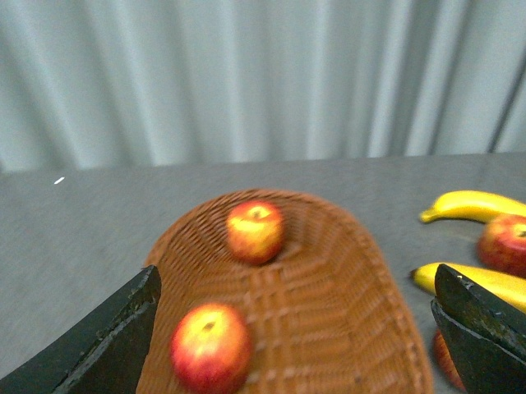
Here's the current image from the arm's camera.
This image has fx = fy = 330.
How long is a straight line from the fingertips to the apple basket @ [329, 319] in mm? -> 240
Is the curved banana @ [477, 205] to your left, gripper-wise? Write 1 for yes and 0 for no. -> 0
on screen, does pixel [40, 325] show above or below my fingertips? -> below
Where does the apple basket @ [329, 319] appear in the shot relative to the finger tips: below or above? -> below
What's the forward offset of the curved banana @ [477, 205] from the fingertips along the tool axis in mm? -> 288
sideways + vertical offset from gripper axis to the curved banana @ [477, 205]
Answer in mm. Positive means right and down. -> [273, 148]
